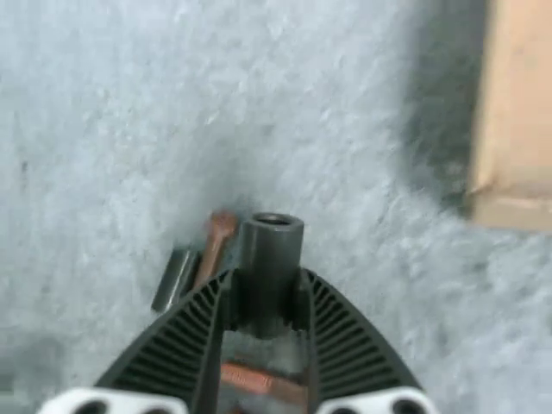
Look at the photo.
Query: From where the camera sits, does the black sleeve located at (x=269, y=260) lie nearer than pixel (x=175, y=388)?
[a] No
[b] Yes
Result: [a] No
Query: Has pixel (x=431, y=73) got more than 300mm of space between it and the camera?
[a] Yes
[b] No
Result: [b] No
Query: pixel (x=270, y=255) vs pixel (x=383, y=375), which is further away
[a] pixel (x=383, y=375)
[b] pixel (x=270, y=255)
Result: [b] pixel (x=270, y=255)
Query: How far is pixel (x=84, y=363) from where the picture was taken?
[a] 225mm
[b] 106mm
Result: [a] 225mm
